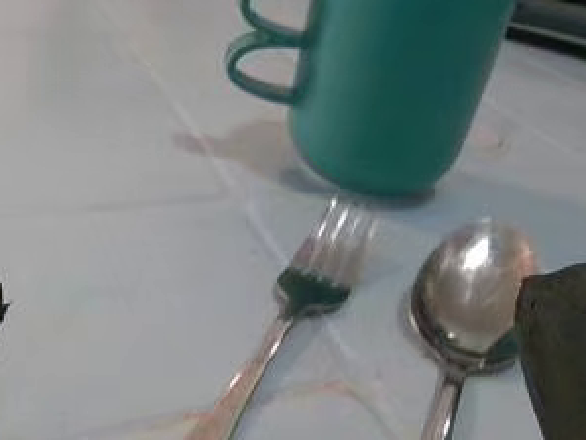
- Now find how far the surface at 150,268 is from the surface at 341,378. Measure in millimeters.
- Just about 72 mm.
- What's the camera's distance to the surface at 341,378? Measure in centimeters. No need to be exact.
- Estimated at 22 cm.
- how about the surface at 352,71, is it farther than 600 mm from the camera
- No.
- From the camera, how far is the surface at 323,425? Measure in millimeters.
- About 205 mm from the camera.
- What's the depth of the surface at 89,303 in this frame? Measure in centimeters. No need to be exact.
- It's 23 cm away.
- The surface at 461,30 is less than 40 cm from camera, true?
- Yes.
